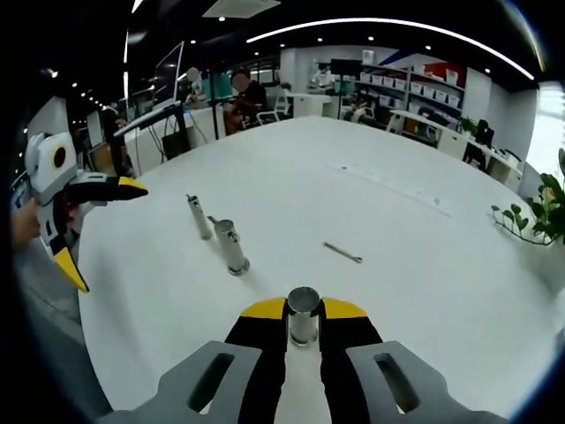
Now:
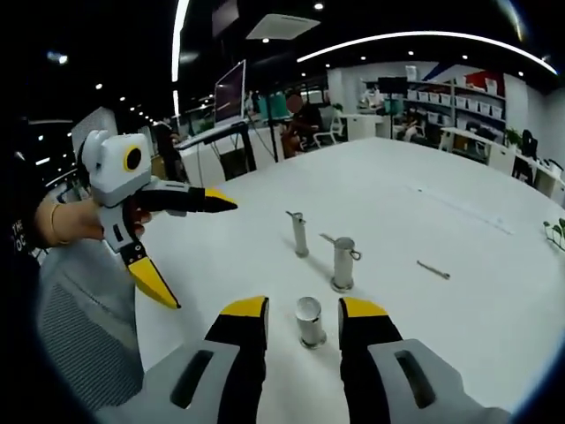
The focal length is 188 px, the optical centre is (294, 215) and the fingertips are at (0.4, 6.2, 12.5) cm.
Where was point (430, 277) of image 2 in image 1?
[338, 260]
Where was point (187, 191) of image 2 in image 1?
[105, 181]
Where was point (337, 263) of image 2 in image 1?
[224, 246]
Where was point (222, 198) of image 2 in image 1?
[133, 185]
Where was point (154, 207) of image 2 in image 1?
[80, 199]
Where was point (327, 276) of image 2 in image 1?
[225, 260]
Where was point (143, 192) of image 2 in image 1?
[70, 186]
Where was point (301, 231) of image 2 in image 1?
[198, 214]
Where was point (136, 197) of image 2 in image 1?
[66, 191]
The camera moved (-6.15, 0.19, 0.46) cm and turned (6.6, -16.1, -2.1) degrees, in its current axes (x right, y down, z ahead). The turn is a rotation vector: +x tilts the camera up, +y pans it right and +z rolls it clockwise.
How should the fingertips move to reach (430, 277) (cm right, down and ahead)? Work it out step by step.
In image 1: (338, 260)
Lens distortion: too large to triangulate
Depth ≈ 17.6 cm
Right of the camera ≈ 16.6 cm
Down from the camera ≈ 7.5 cm
From the fingertips = (right, down, depth) − fingertips = (16.6, 7.5, 17.6) − (0.4, 6.2, 12.5) = (16.2, 1.3, 5.1) cm
Between the fingers? no
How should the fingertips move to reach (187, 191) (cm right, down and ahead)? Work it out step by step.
In image 1: (105, 181)
Lens distortion: too large to triangulate
Depth ≈ 20.3 cm
Right of the camera ≈ -13.2 cm
Down from the camera ≈ -3.0 cm
From the fingertips = (right, down, depth) − fingertips = (-13.2, -3.0, 20.3) − (0.4, 6.2, 12.5) = (-13.6, -9.2, 7.8) cm
Between the fingers? no
